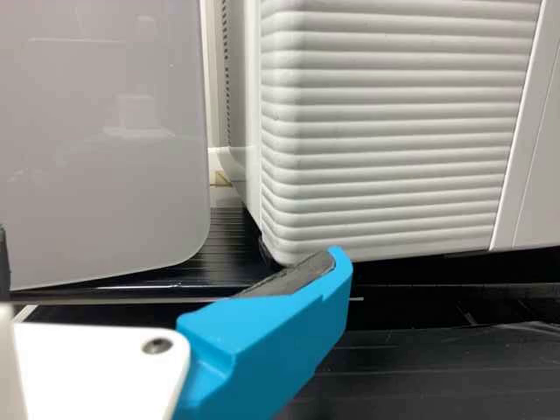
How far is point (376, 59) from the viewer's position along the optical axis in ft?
0.58

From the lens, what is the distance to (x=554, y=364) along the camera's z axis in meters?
0.23

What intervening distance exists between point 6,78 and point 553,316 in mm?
341

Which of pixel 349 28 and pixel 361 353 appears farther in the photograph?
pixel 361 353

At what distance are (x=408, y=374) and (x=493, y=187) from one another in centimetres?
11.2

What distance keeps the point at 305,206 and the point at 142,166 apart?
9.0 cm

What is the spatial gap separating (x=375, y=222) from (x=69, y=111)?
0.16 meters

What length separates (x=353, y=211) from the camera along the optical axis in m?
0.20

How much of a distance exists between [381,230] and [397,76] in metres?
0.08

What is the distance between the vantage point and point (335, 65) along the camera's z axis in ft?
0.57

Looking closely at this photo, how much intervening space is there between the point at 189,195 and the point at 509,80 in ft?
0.57

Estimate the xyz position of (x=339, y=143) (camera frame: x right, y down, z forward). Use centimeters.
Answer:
(2.9, -3.1, 18.8)

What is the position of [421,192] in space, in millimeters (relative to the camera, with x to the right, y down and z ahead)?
(73, -9, 204)

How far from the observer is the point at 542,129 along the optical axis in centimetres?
19.9

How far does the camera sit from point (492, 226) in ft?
0.71

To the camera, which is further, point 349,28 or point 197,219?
point 197,219

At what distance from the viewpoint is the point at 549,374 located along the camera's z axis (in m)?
0.22

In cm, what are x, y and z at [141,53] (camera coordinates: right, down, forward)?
(-6.6, -7.4, 18.9)

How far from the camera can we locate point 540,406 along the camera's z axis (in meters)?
0.20

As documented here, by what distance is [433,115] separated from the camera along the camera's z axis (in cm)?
18.8
